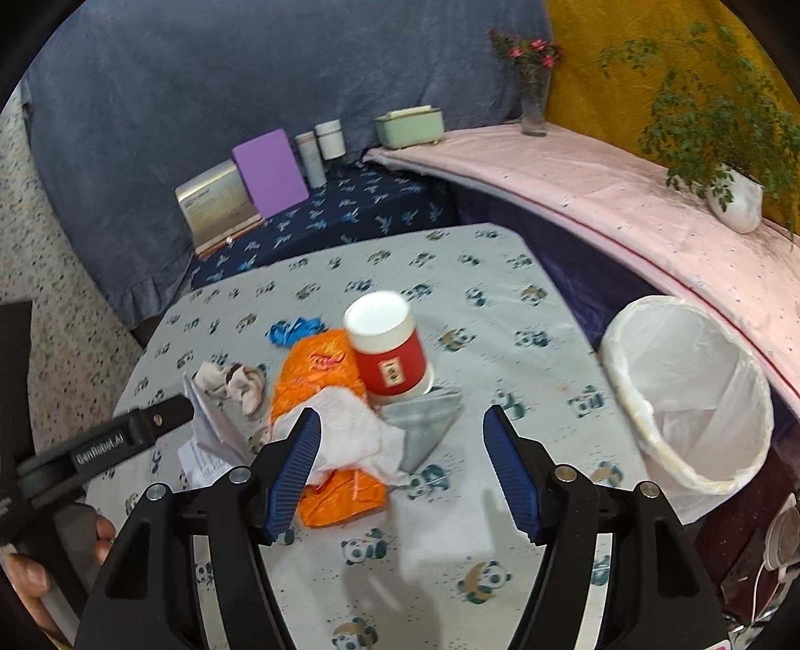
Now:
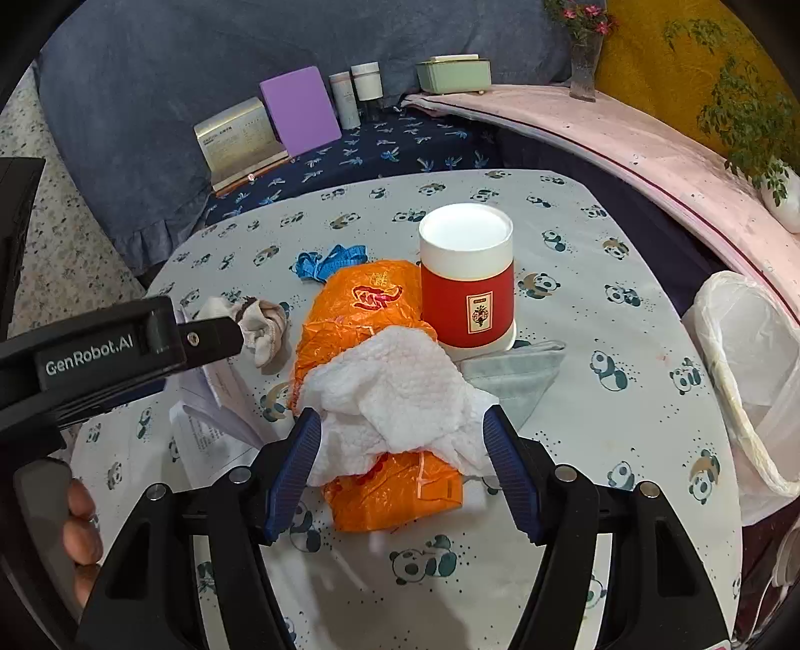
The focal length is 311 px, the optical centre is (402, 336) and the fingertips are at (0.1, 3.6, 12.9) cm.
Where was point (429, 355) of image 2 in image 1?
[352, 404]
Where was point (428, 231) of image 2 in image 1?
[351, 319]
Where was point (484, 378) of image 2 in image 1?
[395, 418]
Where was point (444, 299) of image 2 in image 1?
[366, 365]
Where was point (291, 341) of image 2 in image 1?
[269, 395]
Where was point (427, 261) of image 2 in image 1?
[351, 342]
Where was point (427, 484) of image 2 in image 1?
[360, 490]
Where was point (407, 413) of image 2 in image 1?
[340, 443]
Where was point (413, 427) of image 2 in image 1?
[345, 453]
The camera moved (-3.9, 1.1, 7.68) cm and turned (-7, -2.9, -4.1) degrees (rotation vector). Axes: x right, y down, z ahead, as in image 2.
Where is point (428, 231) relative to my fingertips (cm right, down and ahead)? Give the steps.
Same point in image 1: (351, 319)
Lens distortion: small
With the camera's turn undone = (351, 319) rotated by (7, 2.9, 4.1) degrees = (369, 278)
Parallax in x = 369 - 428 = -59 px
Pixels from centre = 369 - 402 = -33 px
Depth = (focal length * move right - pixels from centre * move ahead) / parallax = (311 * (-3.9) - (-33) * 7.68) / (-59) = (-1212.9 - (-253.44)) / (-59) = -959.46 / (-59) = 16.3 cm
Right of the camera: about 1.4 cm
Down from the camera: about -5.7 cm
From the fingertips = (right, down, depth) - fingertips = (1.4, -5.7, 16.3) - (0.1, 3.6, 12.9) = (1.3, -9.3, 3.4) cm
Would the fingertips close on that exact spot? no
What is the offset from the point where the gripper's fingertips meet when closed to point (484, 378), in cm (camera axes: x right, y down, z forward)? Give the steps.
Same point in image 1: (395, 418)
Lens distortion: small
With the camera's turn undone = (395, 418) rotated by (7, 2.9, 4.1) degrees = (406, 378)
Parallax in x = 406 - 484 = -78 px
Pixels from centre = 406 - 402 = 4 px
Depth = (focal length * move right - pixels from centre * move ahead) / parallax = (311 * (-3.9) - 4 * 7.68) / (-78) = (-1212.9 - 30.72) / (-78) = -1243.62 / (-78) = 15.9 cm
Right of the camera: about 4.4 cm
Down from the camera: about 2.2 cm
From the fingertips = (right, down, depth) - fingertips = (4.4, 2.2, 15.9) - (0.1, 3.6, 12.9) = (4.3, -1.4, 3.0) cm
Would the fingertips close on that exact spot? no
